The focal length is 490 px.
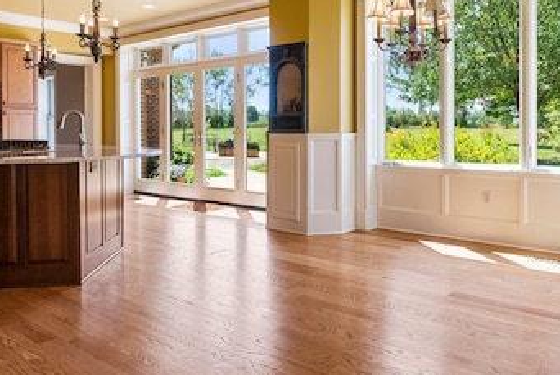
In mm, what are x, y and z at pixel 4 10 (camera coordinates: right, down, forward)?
(-3922, -2595, 7506)

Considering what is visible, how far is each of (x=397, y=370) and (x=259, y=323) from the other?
38.1 inches

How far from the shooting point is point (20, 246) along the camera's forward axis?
3985mm

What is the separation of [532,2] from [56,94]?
27.9 ft

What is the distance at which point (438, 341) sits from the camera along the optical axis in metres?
2.69

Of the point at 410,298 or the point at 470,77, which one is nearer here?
the point at 410,298

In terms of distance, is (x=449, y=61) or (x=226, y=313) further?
(x=449, y=61)

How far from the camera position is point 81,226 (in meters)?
3.98

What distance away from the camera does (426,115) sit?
5.20m

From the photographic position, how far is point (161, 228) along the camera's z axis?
19.7ft

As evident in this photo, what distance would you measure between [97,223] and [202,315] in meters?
1.55

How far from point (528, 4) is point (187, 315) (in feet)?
13.3

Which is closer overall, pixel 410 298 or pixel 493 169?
pixel 410 298

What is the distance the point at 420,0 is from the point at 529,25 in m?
1.54

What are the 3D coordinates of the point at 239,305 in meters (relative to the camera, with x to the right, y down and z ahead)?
(-0.24, 0.77, 3.42)

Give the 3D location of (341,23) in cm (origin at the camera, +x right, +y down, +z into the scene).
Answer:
(70, -185, 528)

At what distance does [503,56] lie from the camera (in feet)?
14.9

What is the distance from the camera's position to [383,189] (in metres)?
5.57

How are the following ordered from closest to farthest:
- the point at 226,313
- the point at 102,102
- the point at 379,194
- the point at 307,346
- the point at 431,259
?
the point at 307,346, the point at 226,313, the point at 431,259, the point at 379,194, the point at 102,102

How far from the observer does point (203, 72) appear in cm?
778

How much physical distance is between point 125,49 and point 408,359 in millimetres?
7902

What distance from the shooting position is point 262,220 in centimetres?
640

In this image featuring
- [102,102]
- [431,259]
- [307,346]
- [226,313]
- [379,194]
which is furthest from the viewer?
[102,102]
